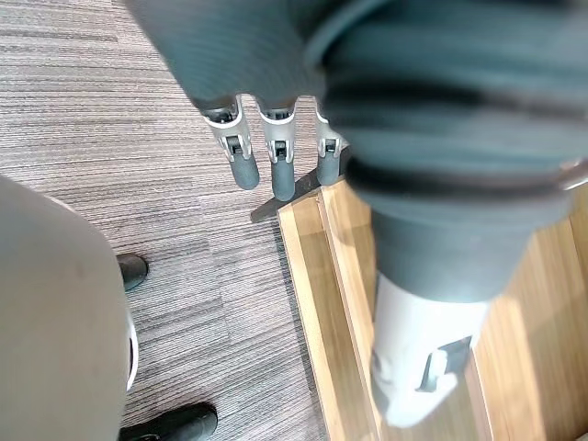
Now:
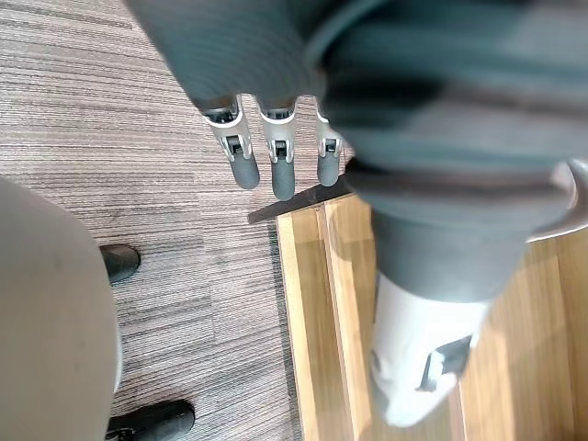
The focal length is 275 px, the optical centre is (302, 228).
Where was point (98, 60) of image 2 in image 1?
[88, 75]
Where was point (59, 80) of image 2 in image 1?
[52, 99]
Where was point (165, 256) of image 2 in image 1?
[173, 262]
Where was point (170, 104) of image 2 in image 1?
[162, 111]
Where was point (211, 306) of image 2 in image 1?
[223, 307]
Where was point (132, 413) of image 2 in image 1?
[155, 420]
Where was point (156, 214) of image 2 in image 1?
[159, 221]
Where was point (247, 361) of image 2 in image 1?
[264, 359]
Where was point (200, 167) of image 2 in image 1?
[198, 171]
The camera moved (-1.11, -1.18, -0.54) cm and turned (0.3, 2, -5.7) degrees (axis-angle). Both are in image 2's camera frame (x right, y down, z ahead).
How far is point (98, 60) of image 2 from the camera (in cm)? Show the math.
In image 1: (88, 75)
Lens distortion: small
With the camera's turn undone = (88, 75) rotated by (-0.3, -2, 5.7) degrees = (90, 51)
Parallax in y = 51 - 60 = -9 px, too small to triangulate
Estimated depth: about 47.0 cm
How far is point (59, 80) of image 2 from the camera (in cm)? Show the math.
In image 1: (52, 99)
Lens distortion: small
With the camera's turn undone = (52, 99) rotated by (-0.3, -2, 5.7) degrees = (49, 71)
Parallax in x = 49 - 59 = -10 px
Pixels from centre = 49 - 302 = -253 px
Depth = (focal length * move right - pixels from centre * move ahead) / parallax = (275 * (-1.11) - (-253) * (-0.54)) / (-10) = (-305.25 - 136.62) / (-10) = -441.87 / (-10) = 44.2 cm
